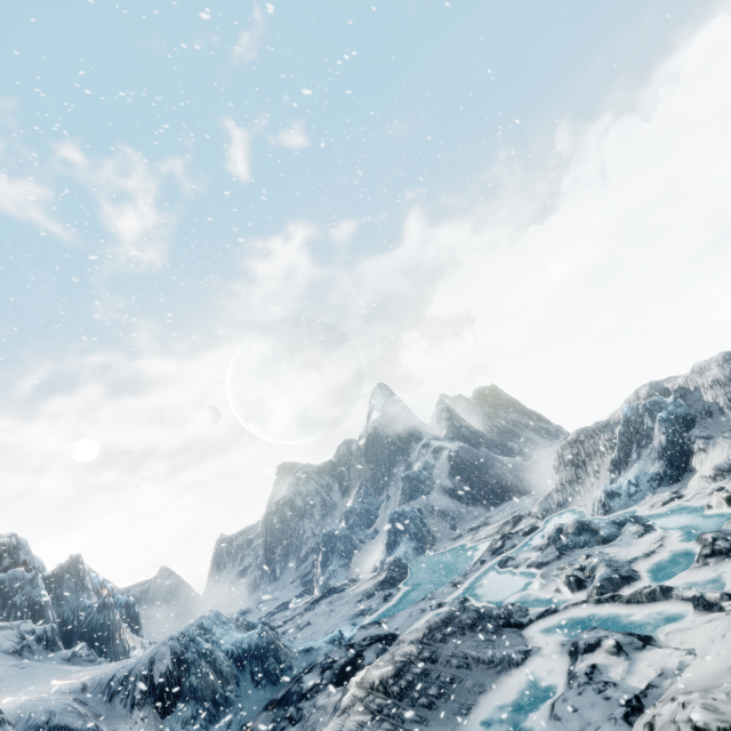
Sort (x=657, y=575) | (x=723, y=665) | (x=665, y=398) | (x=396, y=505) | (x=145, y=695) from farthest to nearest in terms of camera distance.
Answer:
(x=396, y=505) → (x=665, y=398) → (x=145, y=695) → (x=657, y=575) → (x=723, y=665)

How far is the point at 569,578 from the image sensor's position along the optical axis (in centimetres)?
1529

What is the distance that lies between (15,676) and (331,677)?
62.6 feet

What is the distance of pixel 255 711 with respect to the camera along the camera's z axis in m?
18.2

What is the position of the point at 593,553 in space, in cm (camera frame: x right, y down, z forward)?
(1095, 903, 1756)

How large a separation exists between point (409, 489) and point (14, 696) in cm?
4612

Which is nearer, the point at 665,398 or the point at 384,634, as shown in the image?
the point at 384,634

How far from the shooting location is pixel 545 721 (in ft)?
29.7

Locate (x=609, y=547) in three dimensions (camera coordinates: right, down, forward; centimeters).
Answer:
(1188, 888, 1781)

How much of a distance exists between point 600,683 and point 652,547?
911cm

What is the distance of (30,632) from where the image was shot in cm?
2550

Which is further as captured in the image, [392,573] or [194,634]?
[392,573]

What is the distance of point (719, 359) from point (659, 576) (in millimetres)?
18653

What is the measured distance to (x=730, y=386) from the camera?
23.2 meters

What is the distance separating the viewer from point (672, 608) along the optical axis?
11.1m

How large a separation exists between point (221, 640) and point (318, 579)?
36635mm

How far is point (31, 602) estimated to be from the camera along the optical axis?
28234mm

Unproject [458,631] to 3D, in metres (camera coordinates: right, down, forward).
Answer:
(3.59, 10.25, 14.10)

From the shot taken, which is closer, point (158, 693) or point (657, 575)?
point (657, 575)

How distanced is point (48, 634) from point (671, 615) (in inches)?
1430

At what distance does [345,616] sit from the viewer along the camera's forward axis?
30641 mm

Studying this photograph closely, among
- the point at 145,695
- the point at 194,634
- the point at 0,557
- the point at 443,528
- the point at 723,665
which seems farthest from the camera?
the point at 443,528

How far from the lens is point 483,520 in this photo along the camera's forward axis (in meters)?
44.7
